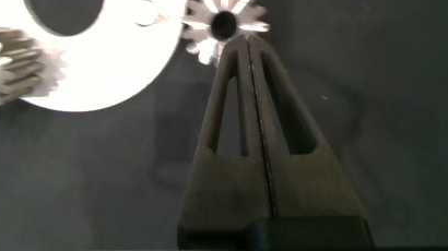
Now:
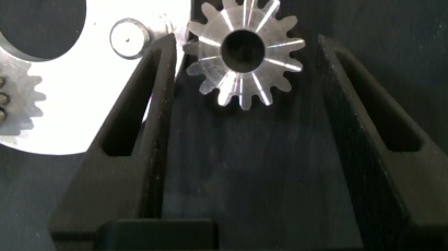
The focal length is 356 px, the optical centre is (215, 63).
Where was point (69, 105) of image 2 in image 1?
[91, 70]
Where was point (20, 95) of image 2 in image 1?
[50, 63]
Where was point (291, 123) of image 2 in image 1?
hidden
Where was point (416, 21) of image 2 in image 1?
[348, 3]
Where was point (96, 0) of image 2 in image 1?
out of view
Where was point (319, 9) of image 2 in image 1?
out of view
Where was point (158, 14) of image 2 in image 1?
out of view
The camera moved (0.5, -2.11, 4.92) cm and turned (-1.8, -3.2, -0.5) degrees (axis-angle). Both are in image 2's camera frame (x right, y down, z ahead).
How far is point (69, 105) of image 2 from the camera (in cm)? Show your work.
In image 1: (91, 70)
Lens distortion: small
Corrected for the turn = (91, 70) rotated by (1.8, 3.2, 0.5) degrees = (113, 58)
Disparity in y = 58 - 105 = -47 px
Pixels from centre = 58 - 63 = -5 px
Depth = (focal length * move down - pixels from centre * move ahead) / disparity = (356 * (-2.11) - (-5) * 4.92) / (-47) = (-751.16 - (-24.6)) / (-47) = -726.56 / (-47) = 15.5 cm
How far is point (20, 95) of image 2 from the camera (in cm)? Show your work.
In image 1: (50, 63)
Lens distortion: small
Corrected for the turn = (50, 63) rotated by (1.8, 3.2, 0.5) degrees = (74, 51)
Disparity in x = 74 - 20 = 54 px
Pixels from centre = 74 - 215 = -141 px
Depth = (focal length * move right - pixels from centre * move ahead) / disparity = (356 * 0.5 - (-141) * 4.92) / 54 = (178 - (-693.72)) / 54 = 871.72 / 54 = 16.1 cm
